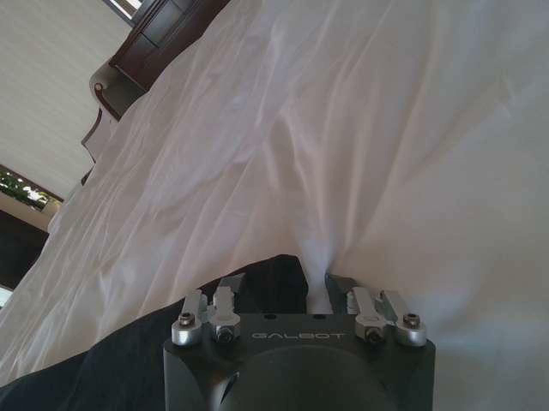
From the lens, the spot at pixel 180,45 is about 2.721 meters away.
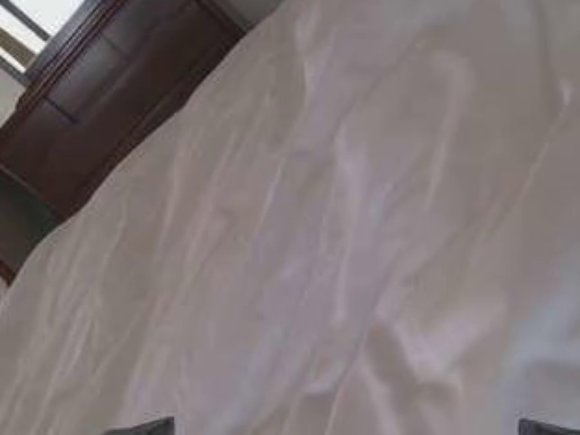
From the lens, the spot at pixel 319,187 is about 0.662 meters away.
